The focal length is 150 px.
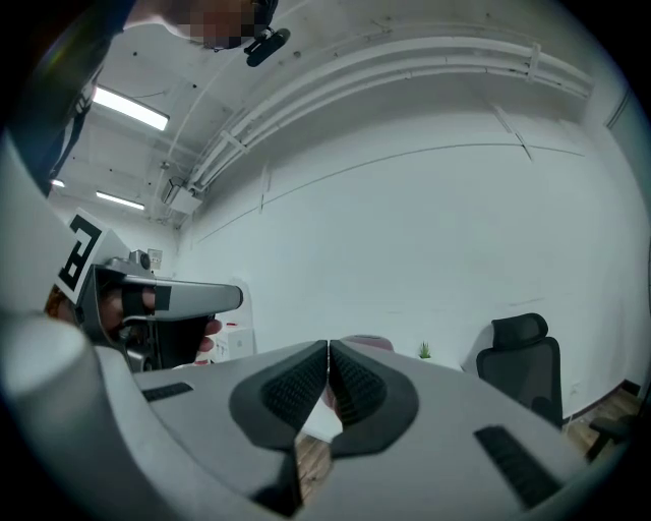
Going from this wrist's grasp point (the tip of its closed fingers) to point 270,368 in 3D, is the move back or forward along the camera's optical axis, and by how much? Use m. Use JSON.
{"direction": "back", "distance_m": 0.044}

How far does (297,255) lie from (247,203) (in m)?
1.185

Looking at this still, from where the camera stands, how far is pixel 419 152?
884mm

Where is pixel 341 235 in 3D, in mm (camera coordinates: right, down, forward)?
(105, -195, 1089)

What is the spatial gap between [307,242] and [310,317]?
586 mm

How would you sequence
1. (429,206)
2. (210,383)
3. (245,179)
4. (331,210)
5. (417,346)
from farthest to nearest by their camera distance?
(245,179)
(331,210)
(429,206)
(417,346)
(210,383)

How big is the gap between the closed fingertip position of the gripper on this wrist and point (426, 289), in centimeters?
89.1

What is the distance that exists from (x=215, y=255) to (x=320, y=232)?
1.864 metres

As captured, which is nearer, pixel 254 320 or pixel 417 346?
pixel 417 346

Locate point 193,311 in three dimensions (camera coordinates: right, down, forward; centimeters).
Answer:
(-11.0, 4.1, 10.0)

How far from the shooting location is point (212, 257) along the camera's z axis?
2.081 m

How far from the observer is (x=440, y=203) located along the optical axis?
2.604 feet

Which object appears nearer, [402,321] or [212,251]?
[402,321]

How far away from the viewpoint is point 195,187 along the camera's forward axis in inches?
74.20

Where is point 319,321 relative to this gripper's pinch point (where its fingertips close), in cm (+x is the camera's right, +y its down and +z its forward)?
(-4.2, 36.7, 95.5)

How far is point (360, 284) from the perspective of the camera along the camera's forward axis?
3.179 feet

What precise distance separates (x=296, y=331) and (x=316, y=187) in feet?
4.008

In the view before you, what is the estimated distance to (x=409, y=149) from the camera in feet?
3.029

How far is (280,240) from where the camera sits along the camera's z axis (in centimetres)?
137.4

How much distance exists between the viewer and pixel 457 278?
704 mm

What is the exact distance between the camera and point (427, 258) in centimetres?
80.0

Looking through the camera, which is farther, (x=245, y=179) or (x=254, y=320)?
(x=245, y=179)

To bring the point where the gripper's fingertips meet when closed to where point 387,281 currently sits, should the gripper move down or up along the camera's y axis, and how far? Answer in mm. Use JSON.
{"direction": "down", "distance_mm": 61}

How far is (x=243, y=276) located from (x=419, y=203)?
69.32 inches

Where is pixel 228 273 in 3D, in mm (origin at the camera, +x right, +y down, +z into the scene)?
(-1250, 134, 1754)

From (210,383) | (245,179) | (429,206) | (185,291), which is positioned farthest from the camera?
(245,179)

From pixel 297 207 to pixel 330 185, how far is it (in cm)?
35.1
